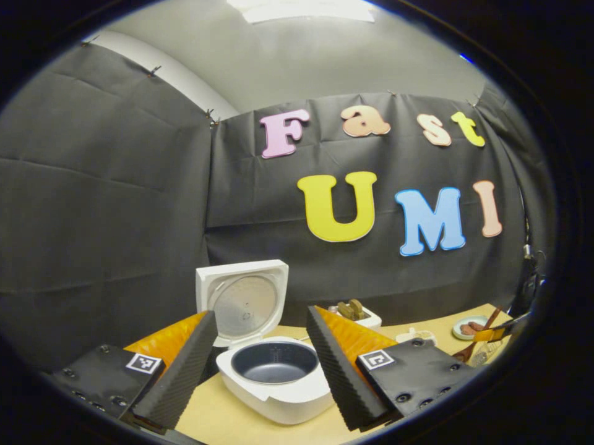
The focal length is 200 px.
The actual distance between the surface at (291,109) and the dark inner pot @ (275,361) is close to 1.397 m.
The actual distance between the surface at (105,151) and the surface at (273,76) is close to 2.780 m.
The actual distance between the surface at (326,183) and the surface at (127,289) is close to 0.955 m.
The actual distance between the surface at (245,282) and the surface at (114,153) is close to 0.727 m.
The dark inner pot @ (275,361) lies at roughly 0.467 m from the camera.
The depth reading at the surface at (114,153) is 0.461 m.
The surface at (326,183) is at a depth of 0.866 m.
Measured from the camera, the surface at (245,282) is 0.439 m away.
